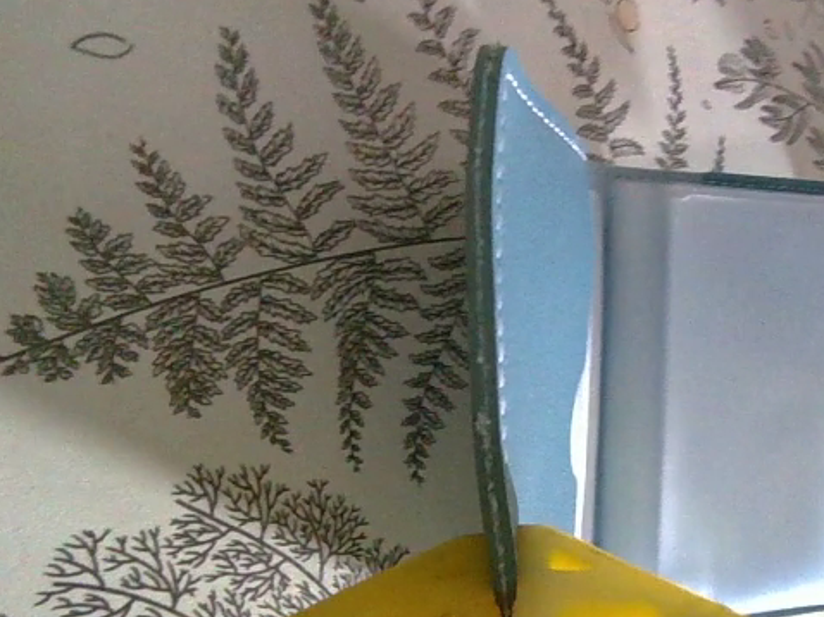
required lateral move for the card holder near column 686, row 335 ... Right.
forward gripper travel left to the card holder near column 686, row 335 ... 0.05 meters.
